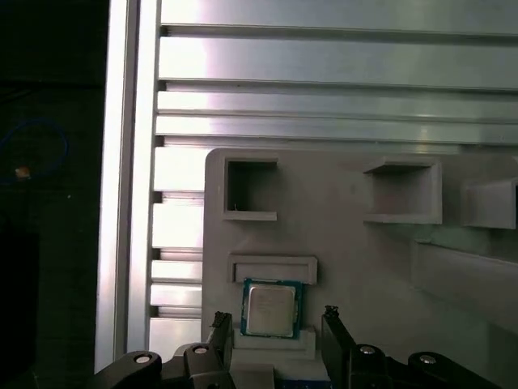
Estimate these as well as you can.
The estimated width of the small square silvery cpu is 38 mm.
